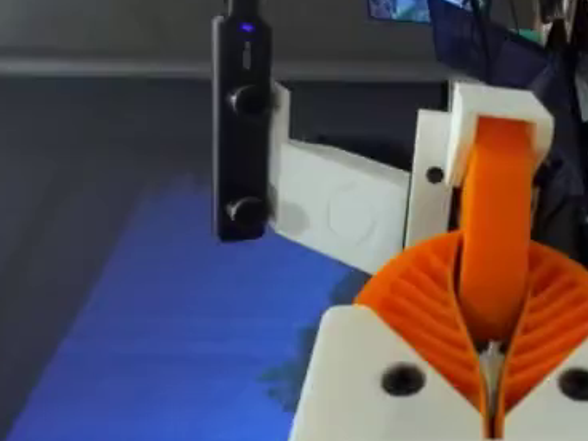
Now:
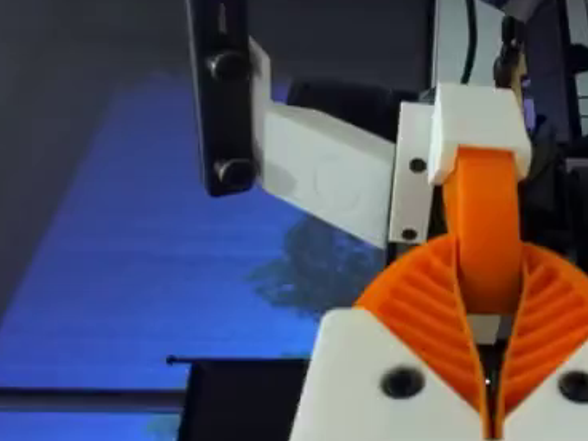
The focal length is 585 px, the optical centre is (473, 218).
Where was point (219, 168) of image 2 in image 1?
[231, 208]
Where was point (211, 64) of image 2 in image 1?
[232, 98]
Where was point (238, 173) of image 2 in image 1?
[250, 211]
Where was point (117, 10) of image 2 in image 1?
[147, 119]
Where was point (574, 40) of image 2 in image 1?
[586, 119]
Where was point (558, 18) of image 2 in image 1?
[567, 97]
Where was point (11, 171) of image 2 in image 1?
[33, 274]
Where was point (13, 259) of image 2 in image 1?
[26, 363]
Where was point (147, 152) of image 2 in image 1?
[167, 252]
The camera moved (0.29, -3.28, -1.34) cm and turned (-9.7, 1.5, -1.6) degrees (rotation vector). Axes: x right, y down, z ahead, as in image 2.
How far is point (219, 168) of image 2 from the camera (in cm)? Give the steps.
Same point in image 1: (231, 208)
Lens distortion: small
Without the rotation = (231, 208) rotated by (9.7, -1.5, 1.6) degrees = (210, 100)
Disparity in y = 100 - 168 = -68 px
Pixels from centre = 100 - 218 = -118 px
Depth = (focal length × move down - pixels from centre × move ahead) / disparity = (585 × (-3.28) - (-118) × (-1.34)) / (-68) = (-1918.8 - 158.12) / (-68) = -2076.92 / (-68) = 30.5 cm
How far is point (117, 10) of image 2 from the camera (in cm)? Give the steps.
Same point in image 1: (147, 119)
Lens distortion: small
Without the rotation = (147, 119) rotated by (9.7, -1.5, 1.6) degrees = (115, 1)
Disparity in y = 1 - 10 = -9 px, too small to triangulate
Depth ≈ 245.5 cm
